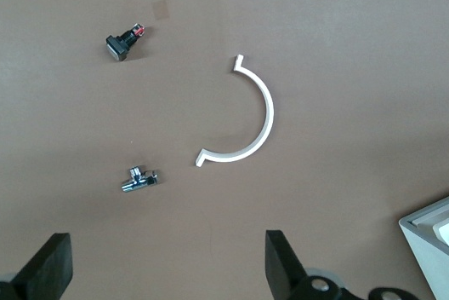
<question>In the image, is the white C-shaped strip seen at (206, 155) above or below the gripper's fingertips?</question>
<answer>Above</answer>
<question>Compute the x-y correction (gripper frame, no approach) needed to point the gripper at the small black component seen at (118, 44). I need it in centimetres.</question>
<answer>left by 10.0, up by 13.8</answer>
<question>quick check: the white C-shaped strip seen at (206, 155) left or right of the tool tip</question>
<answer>right</answer>
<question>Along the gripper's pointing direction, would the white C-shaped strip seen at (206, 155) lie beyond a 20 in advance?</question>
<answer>No</answer>
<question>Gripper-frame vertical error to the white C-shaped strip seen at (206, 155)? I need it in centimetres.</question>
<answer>down by 4.0</answer>
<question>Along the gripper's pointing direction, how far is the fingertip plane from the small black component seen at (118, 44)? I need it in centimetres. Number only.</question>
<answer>35.0</answer>
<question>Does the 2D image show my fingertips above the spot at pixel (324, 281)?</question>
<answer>Yes</answer>
